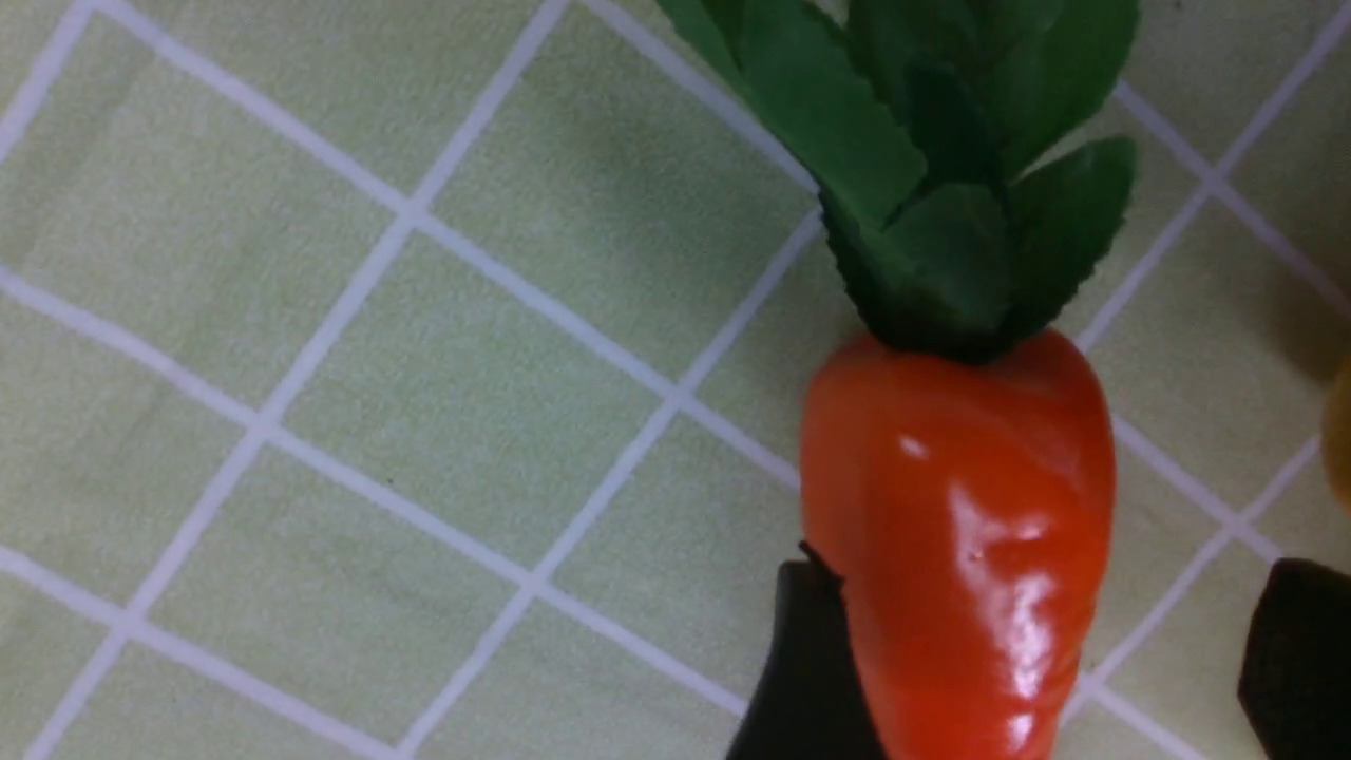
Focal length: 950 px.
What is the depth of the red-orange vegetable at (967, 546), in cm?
12.3
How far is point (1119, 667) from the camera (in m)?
0.17
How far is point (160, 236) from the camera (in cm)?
13.1
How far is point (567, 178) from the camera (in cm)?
13.7
